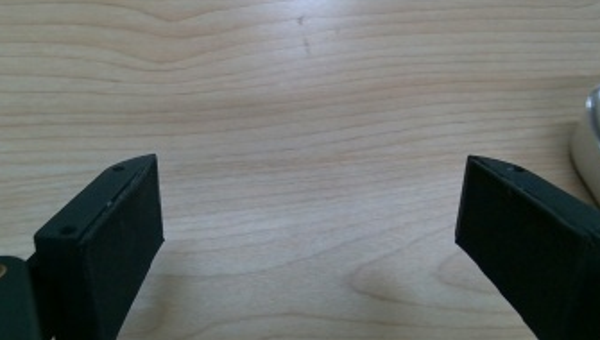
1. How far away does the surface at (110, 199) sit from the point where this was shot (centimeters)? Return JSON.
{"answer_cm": 7.0}
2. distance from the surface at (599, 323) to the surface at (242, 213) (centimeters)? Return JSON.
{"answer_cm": 8.9}
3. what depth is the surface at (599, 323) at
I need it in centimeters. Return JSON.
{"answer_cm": 6.8}
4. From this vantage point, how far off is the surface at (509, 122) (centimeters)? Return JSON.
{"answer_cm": 16.1}
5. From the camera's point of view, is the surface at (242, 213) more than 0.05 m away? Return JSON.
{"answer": true}
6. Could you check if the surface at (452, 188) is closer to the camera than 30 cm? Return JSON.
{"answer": true}
